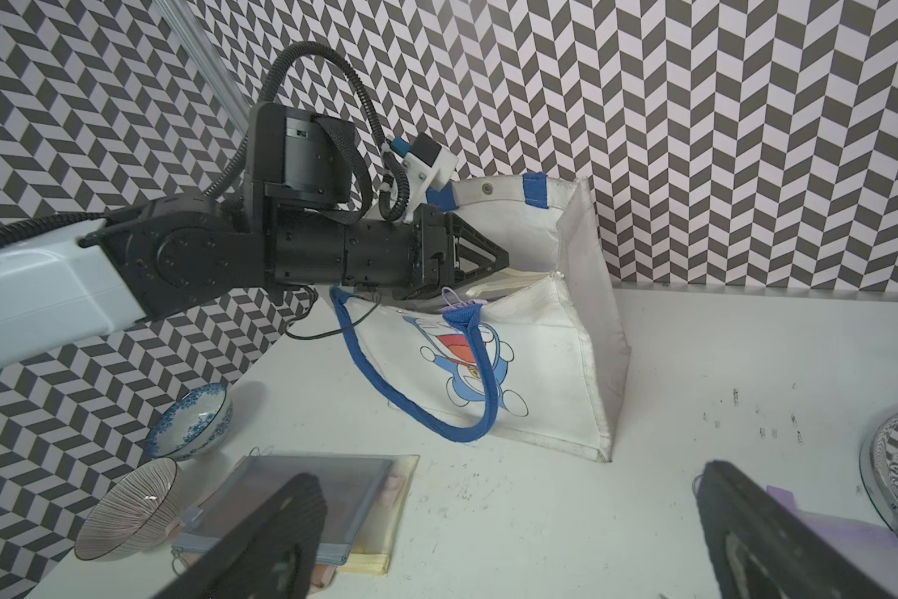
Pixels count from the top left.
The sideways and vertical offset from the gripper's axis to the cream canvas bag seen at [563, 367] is 63 millimetres right and 139 millimetres down.
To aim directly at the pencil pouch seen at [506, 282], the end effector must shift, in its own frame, down.
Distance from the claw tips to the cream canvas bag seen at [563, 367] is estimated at 263 millimetres.
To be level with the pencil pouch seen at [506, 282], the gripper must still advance 222 millimetres.
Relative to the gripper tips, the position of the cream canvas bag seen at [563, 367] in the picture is higher.
